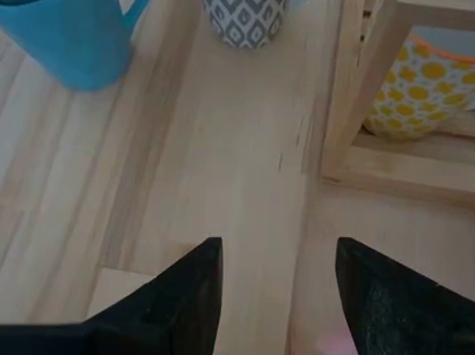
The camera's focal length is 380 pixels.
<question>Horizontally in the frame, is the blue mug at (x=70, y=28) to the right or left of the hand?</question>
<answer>left</answer>
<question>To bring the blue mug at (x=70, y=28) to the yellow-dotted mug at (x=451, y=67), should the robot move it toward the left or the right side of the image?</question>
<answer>right</answer>
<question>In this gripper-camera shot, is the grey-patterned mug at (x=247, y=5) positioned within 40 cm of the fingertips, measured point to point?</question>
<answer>yes</answer>
